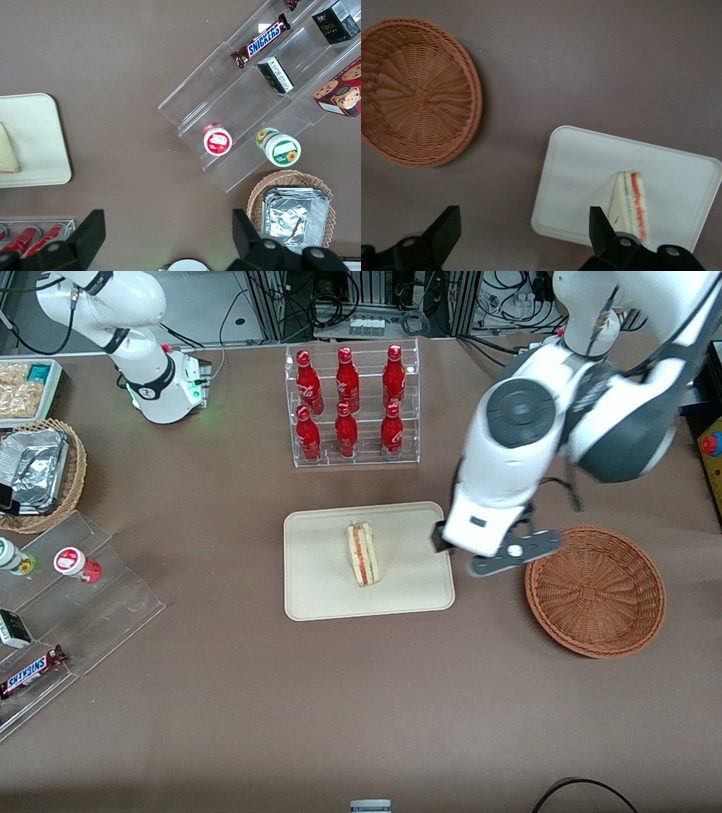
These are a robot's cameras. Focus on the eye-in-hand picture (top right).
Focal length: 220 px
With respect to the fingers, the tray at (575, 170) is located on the right.
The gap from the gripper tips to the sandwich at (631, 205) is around 0.350 metres.
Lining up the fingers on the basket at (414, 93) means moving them 0.264 metres left and 0.097 metres up.
